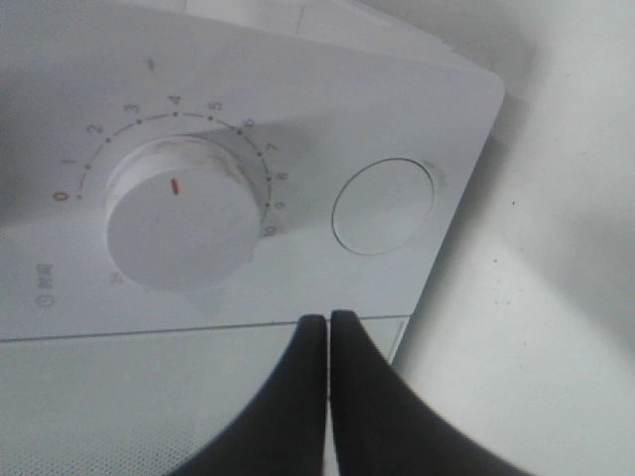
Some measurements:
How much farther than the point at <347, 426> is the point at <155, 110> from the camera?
4.2cm.
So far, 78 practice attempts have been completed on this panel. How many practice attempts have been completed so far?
So far, 78 practice attempts have been completed.
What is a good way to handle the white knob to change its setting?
Grip its sides and twist gently
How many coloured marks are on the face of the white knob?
There is one coloured mark on the knob.
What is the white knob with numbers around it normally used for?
Setting the time
